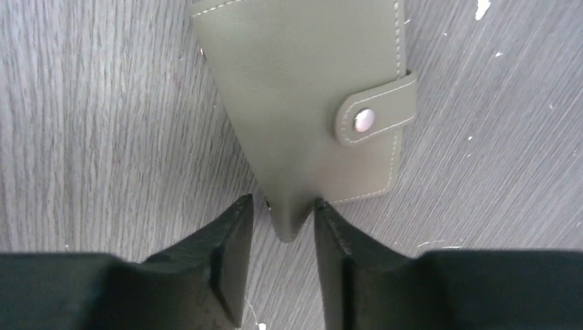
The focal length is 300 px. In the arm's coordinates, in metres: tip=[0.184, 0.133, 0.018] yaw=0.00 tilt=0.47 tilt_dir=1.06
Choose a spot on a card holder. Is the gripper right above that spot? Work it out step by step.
Card holder: at (316, 82)
Going straight down, the gripper lands at: (281, 204)
Gap right in the picture ≈ 0.010 m
Gap up in the picture ≈ 0.063 m
Picture right, in the arm's axes = (cos(yaw), sin(yaw)) = (cos(0.00), sin(0.00)) = (1.000, 0.000)
Picture up, in the arm's axes = (-sin(yaw), cos(yaw)) = (0.000, 1.000)
Move = gap right × picture right + gap up × picture up = 0.010 × (1.000, 0.000) + 0.063 × (0.000, 1.000) = (0.010, 0.063) m
New position = tip + move = (0.184, 0.133) + (0.010, 0.063) = (0.194, 0.196) m
Distance to move = √(0.010² + 0.063²) = 0.064 m
Lined up (within 0.02 m)? 0.064 ≥ 0.02, so no
